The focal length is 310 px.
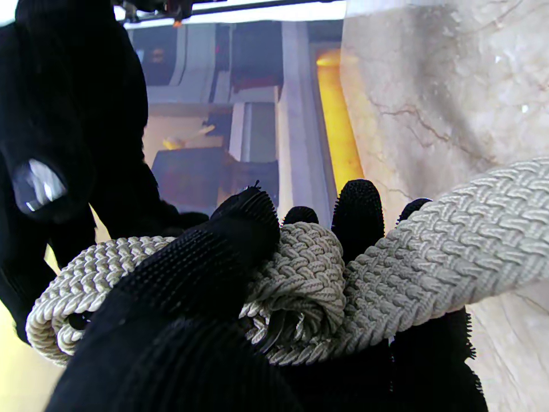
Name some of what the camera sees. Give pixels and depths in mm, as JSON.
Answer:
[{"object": "roll", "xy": [286, 280], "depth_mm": 89}]

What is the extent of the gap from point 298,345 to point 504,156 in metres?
0.220

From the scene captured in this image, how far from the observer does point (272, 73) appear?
831 millimetres

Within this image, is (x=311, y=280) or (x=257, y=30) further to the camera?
(x=257, y=30)

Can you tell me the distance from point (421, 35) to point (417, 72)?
0.037m

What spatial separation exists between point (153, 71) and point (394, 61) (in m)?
0.661

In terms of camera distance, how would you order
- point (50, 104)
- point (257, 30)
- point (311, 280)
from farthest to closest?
point (257, 30)
point (50, 104)
point (311, 280)

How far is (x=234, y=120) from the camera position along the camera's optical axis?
0.723 metres

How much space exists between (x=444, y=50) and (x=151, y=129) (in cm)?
59.2

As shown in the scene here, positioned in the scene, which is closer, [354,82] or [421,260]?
[421,260]

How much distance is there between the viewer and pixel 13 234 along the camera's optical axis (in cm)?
12.8

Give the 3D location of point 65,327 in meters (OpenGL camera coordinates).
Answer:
(-0.071, -0.041, -0.105)

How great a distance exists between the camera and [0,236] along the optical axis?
0.127 meters

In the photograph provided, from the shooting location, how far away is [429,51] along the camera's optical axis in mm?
333

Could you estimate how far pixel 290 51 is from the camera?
875 mm

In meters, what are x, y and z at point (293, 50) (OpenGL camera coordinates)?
(0.054, 0.426, -0.874)

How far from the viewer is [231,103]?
76.2 centimetres

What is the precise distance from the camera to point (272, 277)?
9.0 centimetres
